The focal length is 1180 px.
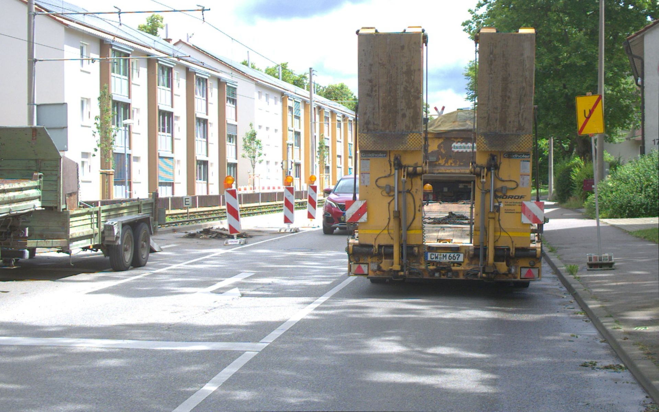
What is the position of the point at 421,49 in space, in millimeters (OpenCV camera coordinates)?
(1179, -1888, 14683)

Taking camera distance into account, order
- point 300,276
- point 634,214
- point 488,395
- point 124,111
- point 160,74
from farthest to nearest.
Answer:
point 160,74 → point 124,111 → point 634,214 → point 300,276 → point 488,395

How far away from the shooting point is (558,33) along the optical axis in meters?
52.8

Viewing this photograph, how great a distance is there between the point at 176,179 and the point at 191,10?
26.0 meters

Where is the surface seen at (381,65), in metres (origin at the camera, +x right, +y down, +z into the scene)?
(0.68, -1.69, 14.73)

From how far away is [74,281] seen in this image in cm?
1736

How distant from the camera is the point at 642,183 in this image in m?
38.4

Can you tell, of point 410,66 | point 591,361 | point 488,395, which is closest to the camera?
point 488,395

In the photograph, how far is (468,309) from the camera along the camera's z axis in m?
14.3

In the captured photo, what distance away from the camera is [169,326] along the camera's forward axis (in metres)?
12.4

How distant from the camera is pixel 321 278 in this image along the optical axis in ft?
60.2

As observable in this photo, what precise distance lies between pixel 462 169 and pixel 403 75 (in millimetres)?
11284

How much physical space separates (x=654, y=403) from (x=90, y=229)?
11.2 meters

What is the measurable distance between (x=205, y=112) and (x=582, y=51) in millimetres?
27615

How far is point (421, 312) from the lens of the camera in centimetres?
1379

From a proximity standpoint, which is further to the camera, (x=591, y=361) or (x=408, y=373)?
(x=591, y=361)

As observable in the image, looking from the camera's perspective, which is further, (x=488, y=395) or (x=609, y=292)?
(x=609, y=292)

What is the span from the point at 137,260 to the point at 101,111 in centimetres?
3943

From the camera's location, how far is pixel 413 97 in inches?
578

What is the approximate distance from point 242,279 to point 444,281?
4136 millimetres

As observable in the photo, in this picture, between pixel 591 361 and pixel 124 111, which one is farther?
pixel 124 111

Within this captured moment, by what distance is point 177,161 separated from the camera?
67.4 metres

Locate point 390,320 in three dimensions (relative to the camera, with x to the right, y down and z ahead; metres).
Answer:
(0.70, 1.31, 13.03)
